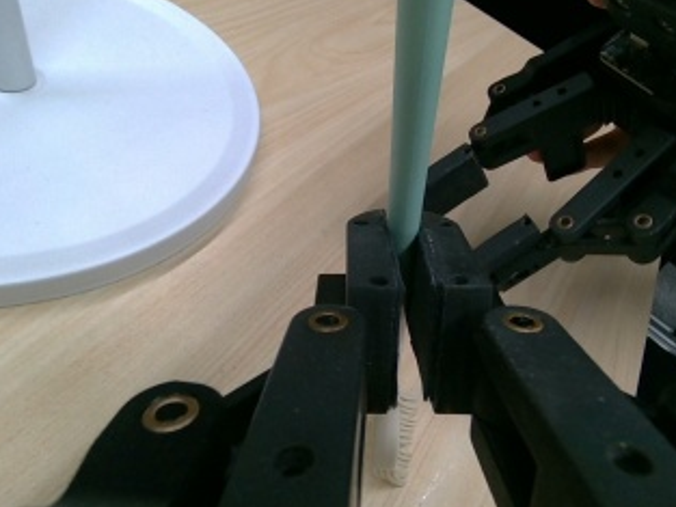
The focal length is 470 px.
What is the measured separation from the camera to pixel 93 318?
0.166 m

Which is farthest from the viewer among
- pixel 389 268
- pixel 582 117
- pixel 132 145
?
pixel 132 145

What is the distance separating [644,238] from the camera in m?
0.137

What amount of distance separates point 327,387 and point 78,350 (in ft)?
0.423

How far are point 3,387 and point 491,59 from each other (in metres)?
0.387

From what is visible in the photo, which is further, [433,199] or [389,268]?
[433,199]

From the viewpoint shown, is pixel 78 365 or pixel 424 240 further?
pixel 78 365

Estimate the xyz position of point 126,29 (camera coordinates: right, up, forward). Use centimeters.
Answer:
(-10.9, 11.6, 24.8)

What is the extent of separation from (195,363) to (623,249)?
0.149 metres

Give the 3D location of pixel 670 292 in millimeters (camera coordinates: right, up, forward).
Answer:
(936, -110, 1251)

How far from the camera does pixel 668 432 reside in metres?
0.057

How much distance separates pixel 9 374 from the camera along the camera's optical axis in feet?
0.491

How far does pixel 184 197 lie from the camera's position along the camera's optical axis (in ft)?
0.639

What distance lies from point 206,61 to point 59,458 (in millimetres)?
195

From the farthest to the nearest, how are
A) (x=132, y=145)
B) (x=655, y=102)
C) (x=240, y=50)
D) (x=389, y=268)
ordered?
1. (x=240, y=50)
2. (x=132, y=145)
3. (x=655, y=102)
4. (x=389, y=268)

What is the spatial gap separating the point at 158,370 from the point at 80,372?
0.023 meters

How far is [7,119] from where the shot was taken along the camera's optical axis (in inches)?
7.59

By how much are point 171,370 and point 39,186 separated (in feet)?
0.280

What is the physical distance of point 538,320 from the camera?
0.074m

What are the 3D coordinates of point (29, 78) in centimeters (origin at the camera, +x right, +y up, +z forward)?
(-12.8, 7.3, 20.3)

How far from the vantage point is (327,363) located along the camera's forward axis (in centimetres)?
6.6

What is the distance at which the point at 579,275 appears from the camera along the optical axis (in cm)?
25.5

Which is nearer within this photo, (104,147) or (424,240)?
(424,240)
